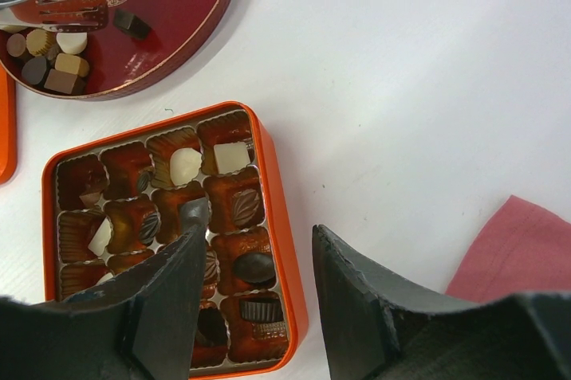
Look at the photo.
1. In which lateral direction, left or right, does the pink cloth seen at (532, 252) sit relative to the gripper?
Right, judging by the image.
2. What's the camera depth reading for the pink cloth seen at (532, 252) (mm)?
Around 229 millimeters.
